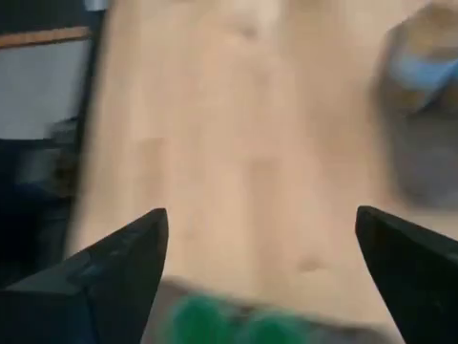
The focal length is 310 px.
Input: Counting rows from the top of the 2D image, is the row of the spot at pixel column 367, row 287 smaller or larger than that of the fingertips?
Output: Larger
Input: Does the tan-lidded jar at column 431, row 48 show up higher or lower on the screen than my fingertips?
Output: Higher
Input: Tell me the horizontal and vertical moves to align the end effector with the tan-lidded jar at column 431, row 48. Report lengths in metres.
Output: Right by 0.182m and up by 0.063m
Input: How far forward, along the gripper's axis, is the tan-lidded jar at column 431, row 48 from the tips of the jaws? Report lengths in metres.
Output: 0.227m
